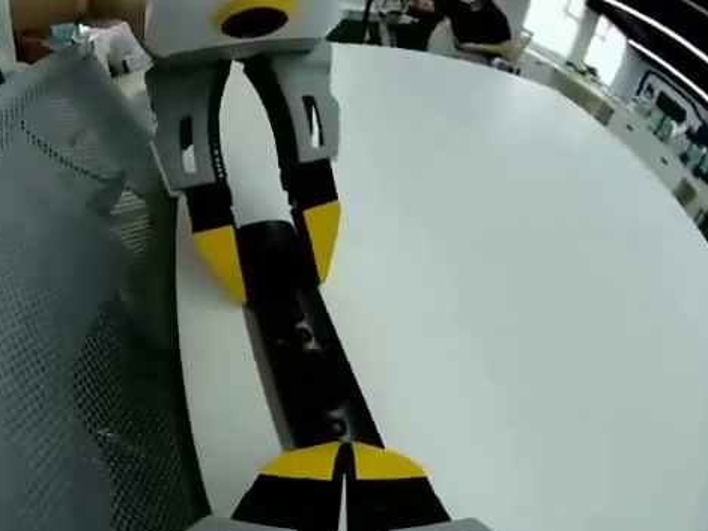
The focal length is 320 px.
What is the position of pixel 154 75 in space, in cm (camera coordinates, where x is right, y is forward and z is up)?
(-9.4, 10.9, 9.4)

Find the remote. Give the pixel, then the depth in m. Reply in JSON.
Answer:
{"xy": [308, 355], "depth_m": 0.149}

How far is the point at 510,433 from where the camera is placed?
140 mm

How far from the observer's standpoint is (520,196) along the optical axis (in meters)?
0.29

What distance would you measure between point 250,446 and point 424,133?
344 mm

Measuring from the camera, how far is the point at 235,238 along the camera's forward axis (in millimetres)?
154

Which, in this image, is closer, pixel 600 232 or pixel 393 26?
pixel 600 232

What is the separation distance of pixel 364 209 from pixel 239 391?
0.503ft

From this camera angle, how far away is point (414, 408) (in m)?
0.15

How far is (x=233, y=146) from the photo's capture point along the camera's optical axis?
10.61 inches

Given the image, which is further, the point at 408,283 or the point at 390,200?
the point at 390,200

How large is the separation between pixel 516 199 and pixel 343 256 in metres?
0.20

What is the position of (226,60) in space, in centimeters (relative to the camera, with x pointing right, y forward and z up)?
(-6.1, 12.4, 10.3)

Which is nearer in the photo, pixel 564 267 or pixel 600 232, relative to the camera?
pixel 564 267

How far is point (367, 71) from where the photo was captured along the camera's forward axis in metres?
0.48

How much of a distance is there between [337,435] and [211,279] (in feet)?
0.38

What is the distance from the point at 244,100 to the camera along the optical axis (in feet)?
1.13

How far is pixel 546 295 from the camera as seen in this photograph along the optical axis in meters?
0.21
